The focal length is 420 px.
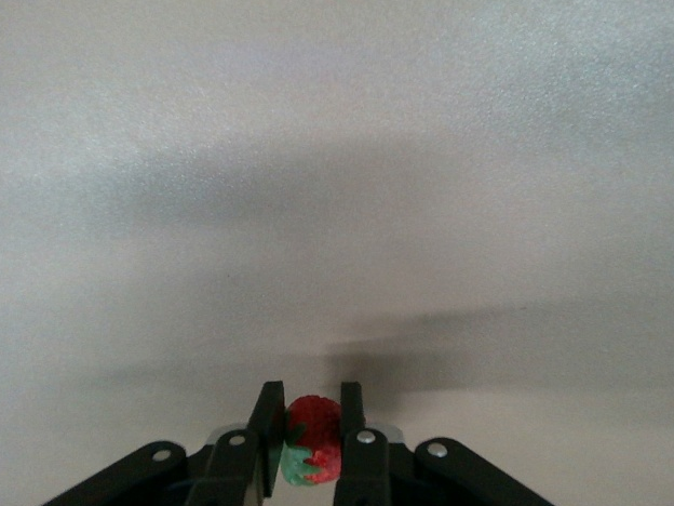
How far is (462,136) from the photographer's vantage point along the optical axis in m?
0.147

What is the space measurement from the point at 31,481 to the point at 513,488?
0.266m

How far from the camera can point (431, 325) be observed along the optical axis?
6.65 inches

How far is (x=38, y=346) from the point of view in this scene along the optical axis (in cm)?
20.5

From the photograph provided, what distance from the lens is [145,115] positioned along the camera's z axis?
16.2cm

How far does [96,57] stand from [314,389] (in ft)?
0.526

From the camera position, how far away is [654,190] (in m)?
0.142

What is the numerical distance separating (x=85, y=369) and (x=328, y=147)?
0.532 ft

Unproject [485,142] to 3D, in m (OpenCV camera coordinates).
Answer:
(0.052, -0.039, 0.146)

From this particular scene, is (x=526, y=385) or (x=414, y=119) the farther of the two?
(x=526, y=385)

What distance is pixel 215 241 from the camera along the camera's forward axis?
6.82 inches

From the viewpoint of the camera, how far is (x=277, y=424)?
0.138m

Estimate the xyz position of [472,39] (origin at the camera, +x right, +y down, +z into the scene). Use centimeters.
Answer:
(4.5, -7.1, 13.8)

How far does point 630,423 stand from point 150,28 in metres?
0.241

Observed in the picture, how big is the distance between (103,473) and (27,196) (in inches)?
5.33

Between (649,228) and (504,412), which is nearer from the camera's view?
(649,228)

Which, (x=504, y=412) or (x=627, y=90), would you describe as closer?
(x=627, y=90)

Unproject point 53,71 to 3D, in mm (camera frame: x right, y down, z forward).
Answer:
(-111, -71, 163)

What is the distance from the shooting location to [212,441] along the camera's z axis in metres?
0.168

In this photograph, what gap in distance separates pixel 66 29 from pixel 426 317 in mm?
177

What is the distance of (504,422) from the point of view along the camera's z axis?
176mm
